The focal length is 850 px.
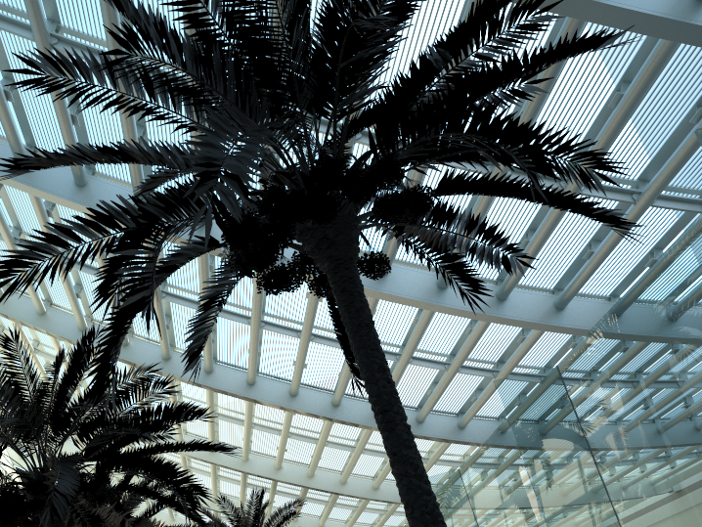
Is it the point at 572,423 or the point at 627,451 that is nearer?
the point at 627,451

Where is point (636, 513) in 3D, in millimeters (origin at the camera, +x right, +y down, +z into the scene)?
(1880, 1633, 5398)

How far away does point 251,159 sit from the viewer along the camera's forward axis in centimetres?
535

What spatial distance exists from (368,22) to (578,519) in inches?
136

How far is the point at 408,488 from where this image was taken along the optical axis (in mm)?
6078

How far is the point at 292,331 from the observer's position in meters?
16.1

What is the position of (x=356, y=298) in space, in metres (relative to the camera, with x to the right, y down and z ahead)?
(0.04, 0.28, 6.77)

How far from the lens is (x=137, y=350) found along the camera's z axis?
61.0 feet

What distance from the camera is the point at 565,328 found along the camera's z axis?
1336 cm

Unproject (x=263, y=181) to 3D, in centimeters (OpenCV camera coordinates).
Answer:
(-92, -85, 924)

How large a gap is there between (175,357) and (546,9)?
1334cm

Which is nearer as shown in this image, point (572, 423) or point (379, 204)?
point (572, 423)

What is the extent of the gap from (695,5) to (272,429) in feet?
51.3

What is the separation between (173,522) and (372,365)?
3047 centimetres

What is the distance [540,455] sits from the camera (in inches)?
228

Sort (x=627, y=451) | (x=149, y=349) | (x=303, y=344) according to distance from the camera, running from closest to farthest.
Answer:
(x=627, y=451) < (x=303, y=344) < (x=149, y=349)

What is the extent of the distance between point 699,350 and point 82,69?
4686 mm

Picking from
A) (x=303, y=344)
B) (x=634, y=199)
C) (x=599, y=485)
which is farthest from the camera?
(x=303, y=344)

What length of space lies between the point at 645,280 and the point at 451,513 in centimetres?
426

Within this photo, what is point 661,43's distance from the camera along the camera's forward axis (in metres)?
8.69

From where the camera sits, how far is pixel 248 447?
22.7 m

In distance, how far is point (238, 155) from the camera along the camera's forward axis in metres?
5.37

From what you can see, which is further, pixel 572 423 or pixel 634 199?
pixel 634 199
